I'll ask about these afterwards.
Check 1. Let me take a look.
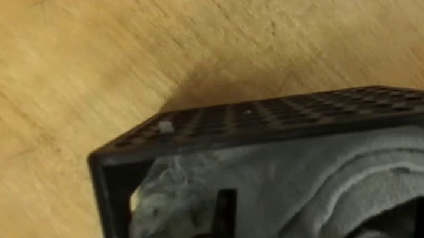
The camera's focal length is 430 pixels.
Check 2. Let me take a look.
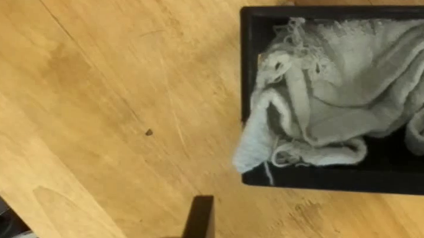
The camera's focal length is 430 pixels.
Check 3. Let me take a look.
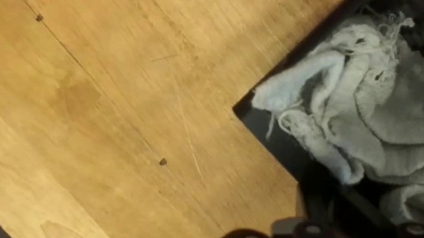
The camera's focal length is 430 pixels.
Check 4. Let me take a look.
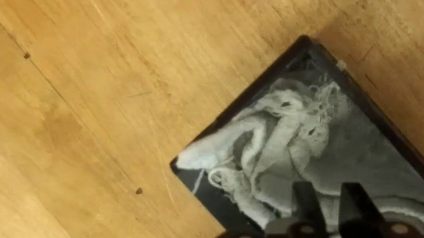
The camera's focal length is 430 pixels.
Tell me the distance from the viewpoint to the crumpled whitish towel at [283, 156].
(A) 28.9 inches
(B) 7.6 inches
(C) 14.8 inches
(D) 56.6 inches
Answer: B
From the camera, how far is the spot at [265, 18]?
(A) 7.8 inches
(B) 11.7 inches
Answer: B
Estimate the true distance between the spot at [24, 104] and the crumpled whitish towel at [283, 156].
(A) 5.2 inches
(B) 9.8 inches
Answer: B
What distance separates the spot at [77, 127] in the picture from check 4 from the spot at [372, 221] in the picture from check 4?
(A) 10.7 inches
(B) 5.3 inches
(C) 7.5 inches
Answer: A
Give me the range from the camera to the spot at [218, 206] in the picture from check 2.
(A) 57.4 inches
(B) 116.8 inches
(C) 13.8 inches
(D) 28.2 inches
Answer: C
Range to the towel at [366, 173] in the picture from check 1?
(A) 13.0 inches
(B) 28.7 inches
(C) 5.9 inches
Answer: C
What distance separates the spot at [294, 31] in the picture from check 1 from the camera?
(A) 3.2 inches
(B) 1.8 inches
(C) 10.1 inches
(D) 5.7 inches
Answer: C
